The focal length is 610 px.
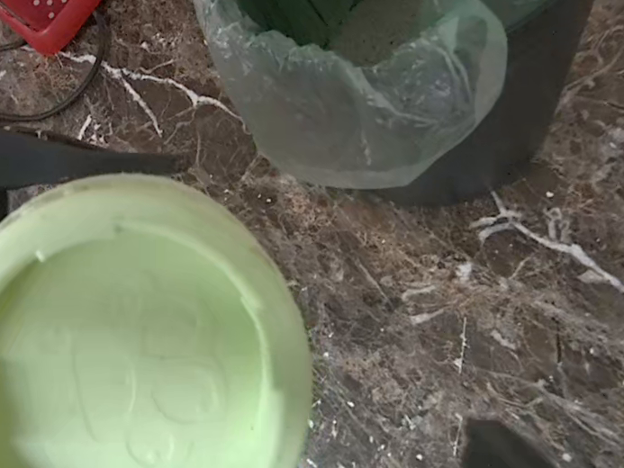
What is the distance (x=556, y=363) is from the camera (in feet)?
1.516

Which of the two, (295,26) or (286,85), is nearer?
(286,85)

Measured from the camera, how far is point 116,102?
578mm

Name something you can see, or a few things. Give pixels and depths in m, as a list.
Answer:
- lid (115, 400): 0.125 m

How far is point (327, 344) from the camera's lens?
49.3cm

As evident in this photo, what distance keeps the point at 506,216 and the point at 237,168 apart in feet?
0.686

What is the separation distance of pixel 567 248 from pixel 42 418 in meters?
0.415

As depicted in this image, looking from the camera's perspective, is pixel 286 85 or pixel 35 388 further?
pixel 286 85

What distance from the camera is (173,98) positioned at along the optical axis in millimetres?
564

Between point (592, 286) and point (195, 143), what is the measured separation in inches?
12.30

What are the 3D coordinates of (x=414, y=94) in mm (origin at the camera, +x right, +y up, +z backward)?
(38, 52, -247)

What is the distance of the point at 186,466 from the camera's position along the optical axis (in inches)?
5.14

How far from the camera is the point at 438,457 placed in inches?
18.32

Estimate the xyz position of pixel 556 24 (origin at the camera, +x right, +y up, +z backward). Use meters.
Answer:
(0.099, 0.084, -0.275)

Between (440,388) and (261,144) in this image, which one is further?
(440,388)

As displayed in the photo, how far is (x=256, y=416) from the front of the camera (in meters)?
0.132

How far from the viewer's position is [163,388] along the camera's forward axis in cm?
12.7

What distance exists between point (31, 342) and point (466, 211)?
40.8 cm
